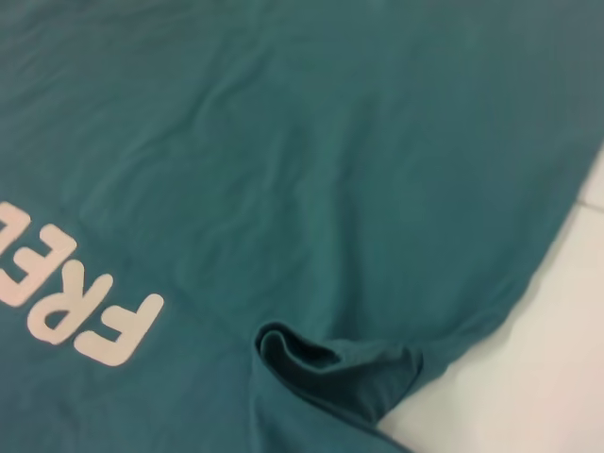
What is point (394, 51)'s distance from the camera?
1.480 ft

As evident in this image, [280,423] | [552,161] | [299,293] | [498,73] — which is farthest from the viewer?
[498,73]

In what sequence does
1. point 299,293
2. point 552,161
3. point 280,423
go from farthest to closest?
point 552,161 → point 299,293 → point 280,423

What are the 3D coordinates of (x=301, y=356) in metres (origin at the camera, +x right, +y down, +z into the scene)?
(-0.003, 0.057, 0.258)

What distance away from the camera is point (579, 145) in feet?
1.250

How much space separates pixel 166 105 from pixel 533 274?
284mm

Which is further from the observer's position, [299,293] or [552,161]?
[552,161]

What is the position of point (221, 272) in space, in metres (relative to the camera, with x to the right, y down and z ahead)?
(-0.051, 0.026, 0.341)

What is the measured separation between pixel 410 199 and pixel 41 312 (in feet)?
0.760

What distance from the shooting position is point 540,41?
1.462 ft

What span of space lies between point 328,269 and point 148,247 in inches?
4.48

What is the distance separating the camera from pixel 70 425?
293mm

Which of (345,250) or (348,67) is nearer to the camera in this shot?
(345,250)

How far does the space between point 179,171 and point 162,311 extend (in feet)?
0.355

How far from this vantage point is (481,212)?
0.354 meters

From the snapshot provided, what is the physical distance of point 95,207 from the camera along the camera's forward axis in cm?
37.9

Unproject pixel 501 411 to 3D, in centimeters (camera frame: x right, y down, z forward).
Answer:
(9.6, 9.0, 28.4)

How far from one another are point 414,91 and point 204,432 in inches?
10.93

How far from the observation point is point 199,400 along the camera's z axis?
0.296 m

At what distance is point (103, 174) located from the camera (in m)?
0.396

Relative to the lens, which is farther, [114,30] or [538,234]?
[114,30]

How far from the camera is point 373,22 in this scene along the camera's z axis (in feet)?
1.559

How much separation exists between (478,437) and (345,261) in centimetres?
11.7
